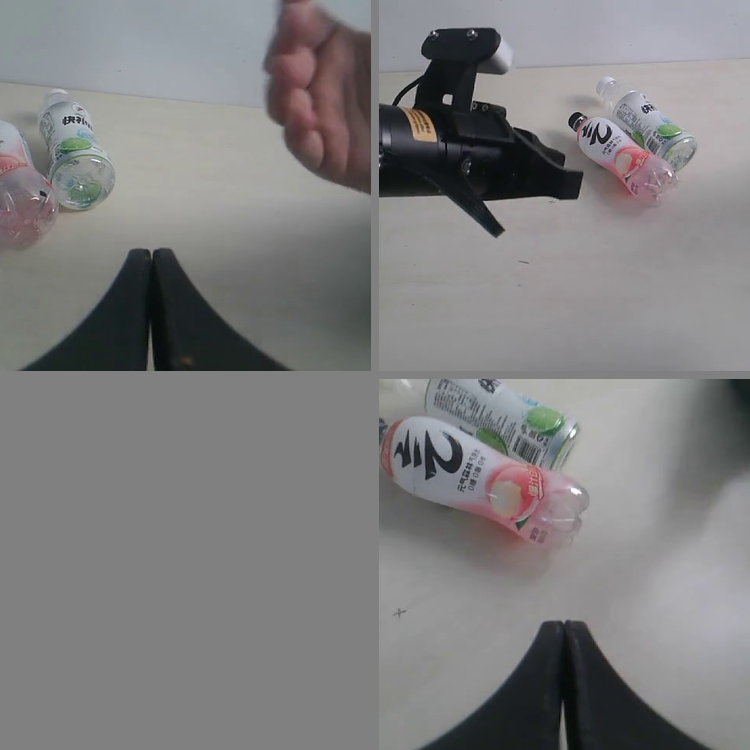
jaw tips to the pink peach label at (4, 164) forward along the approach axis - 241 mm.
jaw tips to the green lime label at (75, 154) forward along the approach axis - 248 mm.
the green lime label at (75, 154) left-right relation to gripper - Left.
L/R offset from the fingertips to the pink peach label at (4, 164) - Left by 136 mm.
